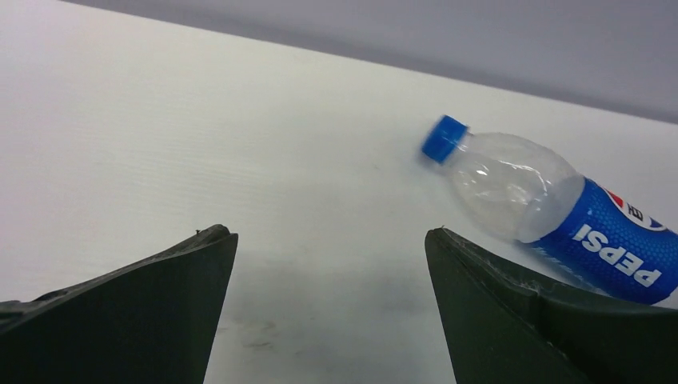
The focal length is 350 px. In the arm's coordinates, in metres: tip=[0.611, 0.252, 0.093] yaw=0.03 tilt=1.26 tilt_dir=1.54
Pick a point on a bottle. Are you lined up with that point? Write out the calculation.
Bottle: pixel (530, 199)
Spot straight below the gripper: (309, 263)
Offset right in the image: about 0.130 m
Offset up in the image: about 0.036 m
Image right, in the arm's axes = (cos(yaw), sin(yaw)) = (cos(0.03), sin(0.03)) = (1.000, 0.030)
Image up, in the arm's axes = (-sin(yaw), cos(yaw)) = (-0.030, 1.000)
Move = offset right * image right + offset up * image up = 0.130 * (1.000, 0.030) + 0.036 * (-0.030, 1.000) = (0.129, 0.040) m
Target = tip + move = (0.611, 0.252) + (0.129, 0.040) = (0.740, 0.292) m
Length of the move = sqrt(0.129^2 + 0.040^2) = 0.135 m
Lined up (within 0.02 m)? 0.135 >= 0.02, so no
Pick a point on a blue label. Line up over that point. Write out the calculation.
Blue label: pixel (608, 243)
Spot straight below the gripper: (309, 263)
Offset right in the image: about 0.172 m
Offset up in the image: about 0.009 m
Image right, in the arm's axes = (cos(yaw), sin(yaw)) = (cos(0.03), sin(0.03)) = (1.000, 0.030)
Image up, in the arm's axes = (-sin(yaw), cos(yaw)) = (-0.030, 1.000)
Move = offset right * image right + offset up * image up = 0.172 * (1.000, 0.030) + 0.009 * (-0.030, 1.000) = (0.172, 0.014) m
Target = tip + move = (0.611, 0.252) + (0.172, 0.014) = (0.783, 0.266) m
Length of the move = sqrt(0.172^2 + 0.014^2) = 0.173 m
Lined up before the move (within 0.02 m)? 0.173 >= 0.02, so no
